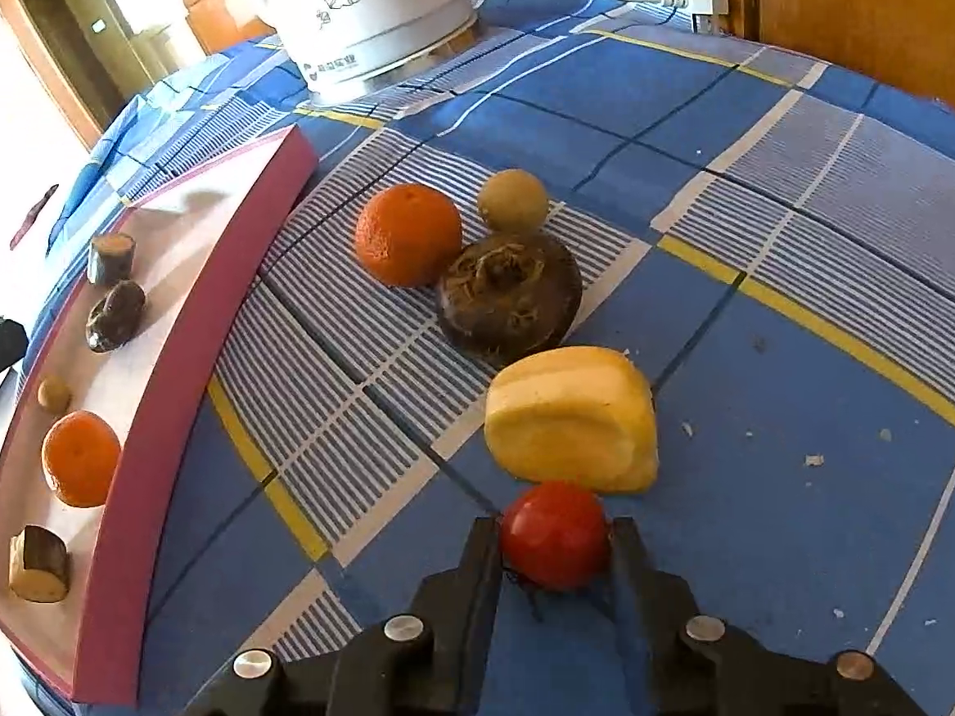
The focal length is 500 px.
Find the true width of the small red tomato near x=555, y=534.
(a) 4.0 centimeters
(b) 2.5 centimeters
(b) 2.5 centimeters

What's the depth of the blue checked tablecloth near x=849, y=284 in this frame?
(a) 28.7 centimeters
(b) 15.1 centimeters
(b) 15.1 centimeters

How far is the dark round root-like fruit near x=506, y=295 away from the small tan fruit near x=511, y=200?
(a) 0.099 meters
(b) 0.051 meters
(b) 0.051 meters

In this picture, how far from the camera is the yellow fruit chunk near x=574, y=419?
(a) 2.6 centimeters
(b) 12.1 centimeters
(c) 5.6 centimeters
(b) 12.1 centimeters

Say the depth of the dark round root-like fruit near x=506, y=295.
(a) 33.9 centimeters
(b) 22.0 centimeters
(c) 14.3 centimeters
(c) 14.3 centimeters

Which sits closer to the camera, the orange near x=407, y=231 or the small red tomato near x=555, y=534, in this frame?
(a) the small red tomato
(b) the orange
(a) the small red tomato

